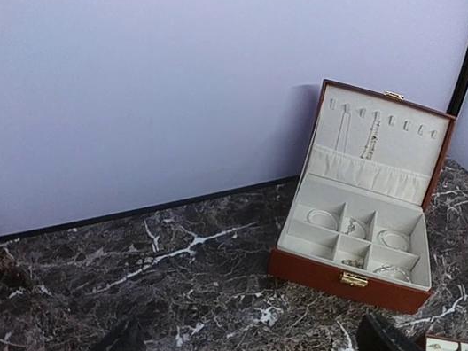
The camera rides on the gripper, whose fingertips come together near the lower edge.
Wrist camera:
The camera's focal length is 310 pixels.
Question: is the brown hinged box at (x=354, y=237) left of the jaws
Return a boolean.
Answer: False

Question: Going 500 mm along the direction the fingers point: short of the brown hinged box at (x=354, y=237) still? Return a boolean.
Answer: False

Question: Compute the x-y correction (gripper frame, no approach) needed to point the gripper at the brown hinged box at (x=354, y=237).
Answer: 162 mm right / 179 mm down

